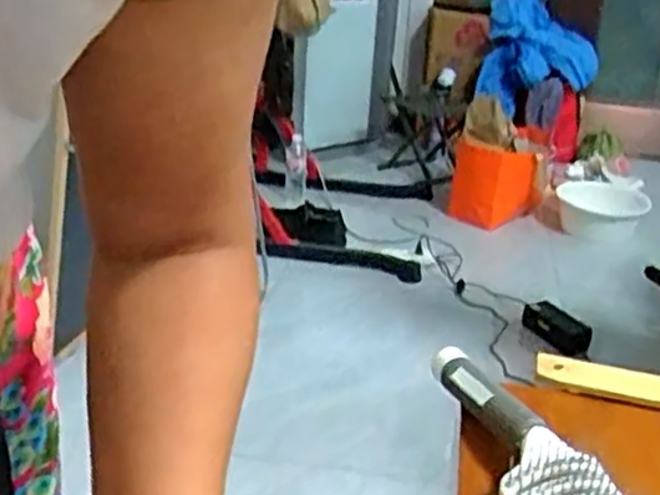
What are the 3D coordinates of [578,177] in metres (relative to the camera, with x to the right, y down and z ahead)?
(0.819, -0.231, 2.698)

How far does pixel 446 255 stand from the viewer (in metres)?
2.347

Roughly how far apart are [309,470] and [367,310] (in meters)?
0.656

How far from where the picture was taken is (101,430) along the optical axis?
41.9 centimetres

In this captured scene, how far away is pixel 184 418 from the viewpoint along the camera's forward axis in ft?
1.311

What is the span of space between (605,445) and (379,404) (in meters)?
1.333

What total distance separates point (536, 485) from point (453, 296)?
5.621 ft

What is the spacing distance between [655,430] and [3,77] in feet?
1.472

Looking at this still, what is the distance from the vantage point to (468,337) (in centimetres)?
200.2

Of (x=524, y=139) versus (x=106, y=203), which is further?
(x=524, y=139)

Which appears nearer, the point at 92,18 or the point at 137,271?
the point at 92,18

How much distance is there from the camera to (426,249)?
2.337 metres

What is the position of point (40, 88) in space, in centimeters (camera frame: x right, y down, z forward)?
(-10.4, -5.7, 30.9)

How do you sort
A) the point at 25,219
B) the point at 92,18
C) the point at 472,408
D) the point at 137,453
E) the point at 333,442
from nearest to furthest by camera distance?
the point at 92,18 → the point at 137,453 → the point at 25,219 → the point at 472,408 → the point at 333,442

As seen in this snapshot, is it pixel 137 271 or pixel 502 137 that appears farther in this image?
pixel 502 137

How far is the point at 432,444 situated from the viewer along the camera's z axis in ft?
5.253

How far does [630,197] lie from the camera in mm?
2584

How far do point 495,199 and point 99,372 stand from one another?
2.176 m

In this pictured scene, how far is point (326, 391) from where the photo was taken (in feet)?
6.360

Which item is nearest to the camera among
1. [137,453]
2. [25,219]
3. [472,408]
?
[137,453]

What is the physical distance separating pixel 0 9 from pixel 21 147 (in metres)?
0.071

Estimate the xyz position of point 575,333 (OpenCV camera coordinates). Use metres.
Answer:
(0.595, 0.209, 1.962)

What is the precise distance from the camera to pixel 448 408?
1.702 meters
